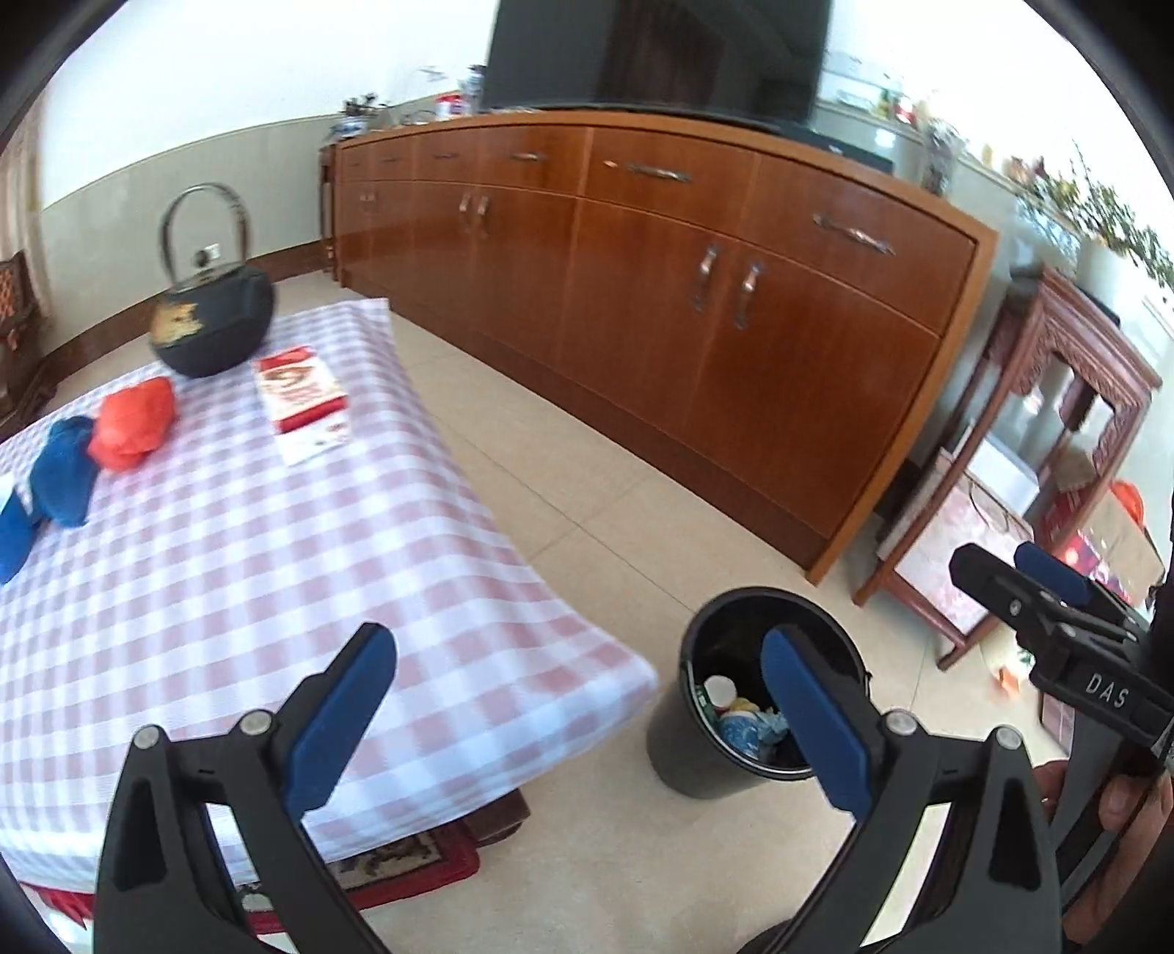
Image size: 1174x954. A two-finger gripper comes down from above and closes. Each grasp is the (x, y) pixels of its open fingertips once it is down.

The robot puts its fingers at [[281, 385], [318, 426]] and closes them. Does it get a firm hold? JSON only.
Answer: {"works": false, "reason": "too_narrow"}

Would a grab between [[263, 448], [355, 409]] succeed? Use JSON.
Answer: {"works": true}

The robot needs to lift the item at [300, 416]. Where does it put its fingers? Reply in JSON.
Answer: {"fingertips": [[247, 423], [349, 385]]}

